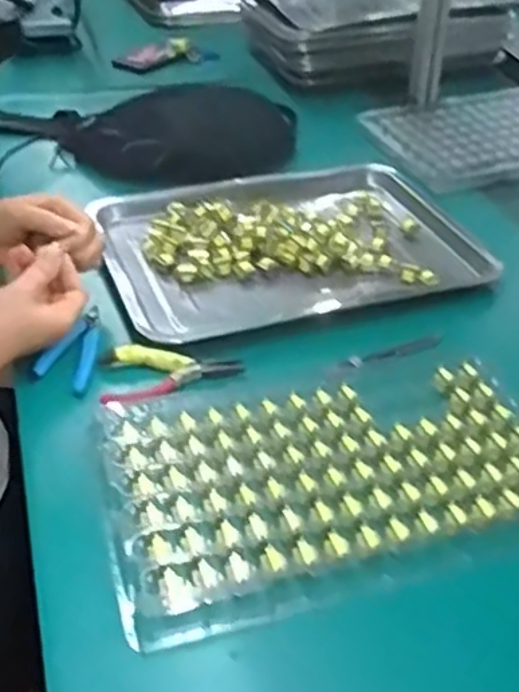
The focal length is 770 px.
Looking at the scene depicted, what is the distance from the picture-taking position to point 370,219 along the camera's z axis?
34.35 inches

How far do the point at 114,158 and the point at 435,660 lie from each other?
2.356ft

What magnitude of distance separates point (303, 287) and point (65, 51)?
0.731m

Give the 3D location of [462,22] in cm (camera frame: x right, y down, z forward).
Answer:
(29.6, -46.7, 117.0)

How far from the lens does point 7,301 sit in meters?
0.614

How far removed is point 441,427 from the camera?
23.47 inches

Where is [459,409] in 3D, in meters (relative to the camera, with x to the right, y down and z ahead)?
(0.161, 0.051, 0.614)

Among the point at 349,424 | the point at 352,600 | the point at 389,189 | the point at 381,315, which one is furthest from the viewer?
the point at 389,189

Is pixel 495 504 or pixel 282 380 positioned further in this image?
pixel 282 380

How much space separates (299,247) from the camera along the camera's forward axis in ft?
2.641

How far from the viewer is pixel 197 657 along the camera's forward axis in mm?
455

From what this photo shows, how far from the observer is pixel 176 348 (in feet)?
2.224

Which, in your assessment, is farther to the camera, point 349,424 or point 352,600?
point 349,424

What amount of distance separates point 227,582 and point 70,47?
3.460 ft

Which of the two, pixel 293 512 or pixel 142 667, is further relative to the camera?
pixel 293 512

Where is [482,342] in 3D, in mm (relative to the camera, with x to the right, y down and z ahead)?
(199, -2, 689)

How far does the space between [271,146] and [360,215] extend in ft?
0.867

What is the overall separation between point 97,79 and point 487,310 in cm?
77.8

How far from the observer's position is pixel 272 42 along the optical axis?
1.129 metres

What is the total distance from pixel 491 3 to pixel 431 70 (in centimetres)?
19.7

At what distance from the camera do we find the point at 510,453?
1.874 ft

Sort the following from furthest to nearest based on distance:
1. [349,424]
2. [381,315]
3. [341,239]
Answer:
[341,239], [381,315], [349,424]

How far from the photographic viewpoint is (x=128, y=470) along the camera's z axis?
551 mm
